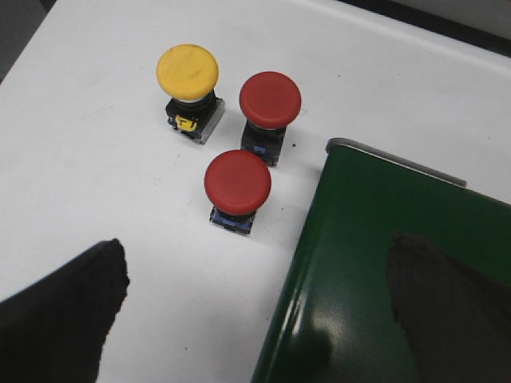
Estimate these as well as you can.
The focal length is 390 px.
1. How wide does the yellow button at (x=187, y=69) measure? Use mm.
37 millimetres
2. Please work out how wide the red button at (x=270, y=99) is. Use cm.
3.7 centimetres
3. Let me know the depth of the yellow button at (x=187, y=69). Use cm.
24.2 centimetres
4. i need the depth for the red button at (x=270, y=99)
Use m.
0.240 metres
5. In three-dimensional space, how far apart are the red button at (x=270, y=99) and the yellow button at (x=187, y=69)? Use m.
0.054 metres
